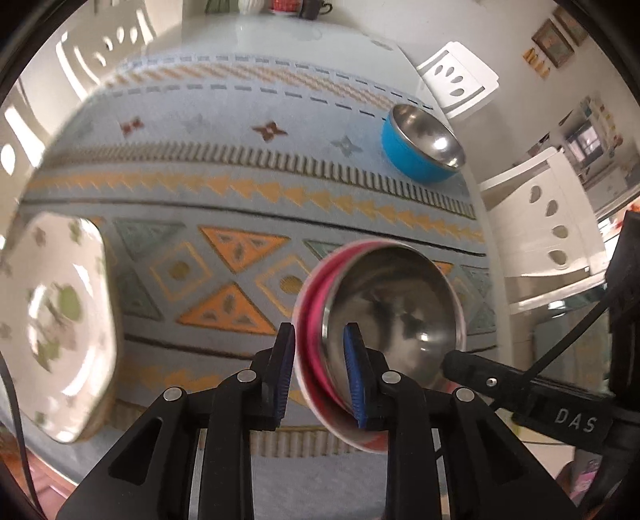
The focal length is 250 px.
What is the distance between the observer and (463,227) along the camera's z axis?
30.1 cm

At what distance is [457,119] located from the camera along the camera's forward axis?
0.503 metres

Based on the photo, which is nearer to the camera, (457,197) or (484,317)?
(484,317)

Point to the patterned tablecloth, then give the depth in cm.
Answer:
(239, 159), 24.2 cm

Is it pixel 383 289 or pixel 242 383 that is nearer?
pixel 242 383

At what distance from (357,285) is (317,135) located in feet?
0.742

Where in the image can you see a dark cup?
(312, 8)

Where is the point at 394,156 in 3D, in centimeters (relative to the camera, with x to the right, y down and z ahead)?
(9.4, -13.6, 26.9)

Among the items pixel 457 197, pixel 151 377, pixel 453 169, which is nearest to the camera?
pixel 151 377

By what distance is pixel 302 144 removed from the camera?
27.2 centimetres

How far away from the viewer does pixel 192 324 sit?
178 millimetres

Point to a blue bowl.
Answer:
(423, 147)

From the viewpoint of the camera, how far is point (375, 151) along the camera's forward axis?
0.303 metres

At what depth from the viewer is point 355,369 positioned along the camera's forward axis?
8.4cm

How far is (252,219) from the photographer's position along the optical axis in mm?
222

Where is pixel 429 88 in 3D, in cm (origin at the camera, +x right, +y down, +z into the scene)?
(37.2, -59.2, 59.0)

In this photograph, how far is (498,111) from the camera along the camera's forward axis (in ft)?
2.715

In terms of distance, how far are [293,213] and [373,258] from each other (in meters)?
0.113

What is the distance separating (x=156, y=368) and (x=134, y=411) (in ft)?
0.162

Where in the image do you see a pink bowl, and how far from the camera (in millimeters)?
[400, 312], 168 millimeters
